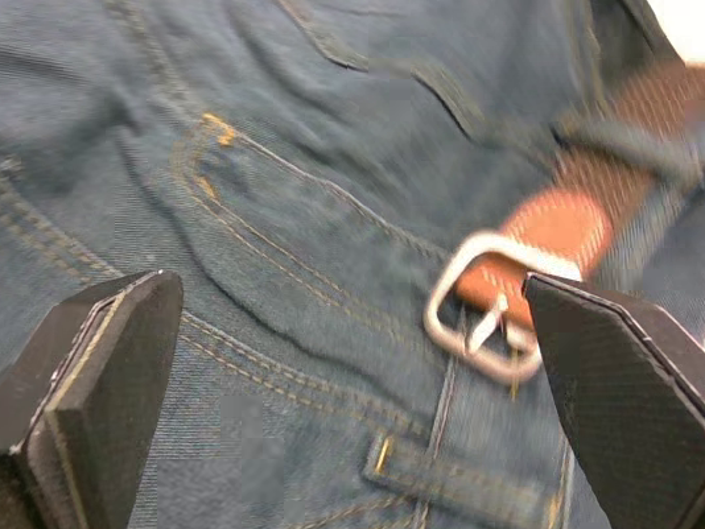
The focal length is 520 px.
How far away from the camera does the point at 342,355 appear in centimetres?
18.5

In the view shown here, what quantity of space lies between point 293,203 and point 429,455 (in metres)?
0.11

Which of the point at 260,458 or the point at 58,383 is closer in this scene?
the point at 58,383

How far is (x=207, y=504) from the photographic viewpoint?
0.15 meters

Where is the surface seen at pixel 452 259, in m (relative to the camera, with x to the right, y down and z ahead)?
(0.040, -0.002, 0.215)

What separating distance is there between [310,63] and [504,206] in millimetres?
113

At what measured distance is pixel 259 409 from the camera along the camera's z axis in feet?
0.56

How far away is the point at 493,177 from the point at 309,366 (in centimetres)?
12.6

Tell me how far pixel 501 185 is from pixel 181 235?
0.468 feet

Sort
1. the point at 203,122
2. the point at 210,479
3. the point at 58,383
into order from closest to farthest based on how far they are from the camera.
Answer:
the point at 58,383 → the point at 210,479 → the point at 203,122

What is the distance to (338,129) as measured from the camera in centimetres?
23.0

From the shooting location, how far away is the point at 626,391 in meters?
0.07

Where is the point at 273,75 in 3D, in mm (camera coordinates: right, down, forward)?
(-36, -87, 238)

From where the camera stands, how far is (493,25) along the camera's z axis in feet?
0.97

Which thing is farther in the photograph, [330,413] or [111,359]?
[330,413]

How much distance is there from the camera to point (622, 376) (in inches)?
2.93

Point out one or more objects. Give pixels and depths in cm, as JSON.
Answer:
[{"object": "buckle", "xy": [485, 308], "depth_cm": 20.1}]

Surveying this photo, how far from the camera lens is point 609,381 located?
0.255 feet
